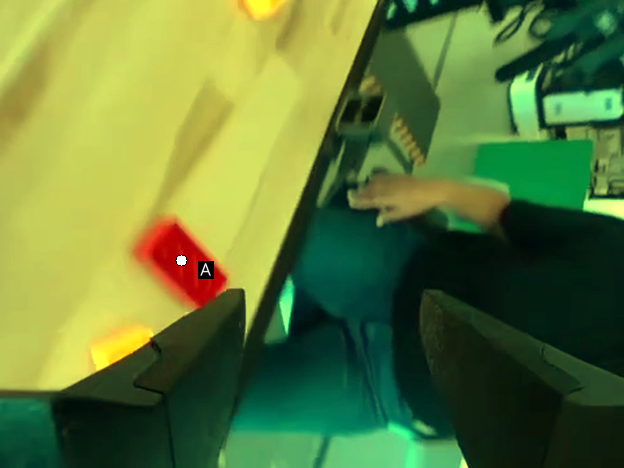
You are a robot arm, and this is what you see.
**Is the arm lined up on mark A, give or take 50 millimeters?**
No

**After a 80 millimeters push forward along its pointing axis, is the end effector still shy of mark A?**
Yes

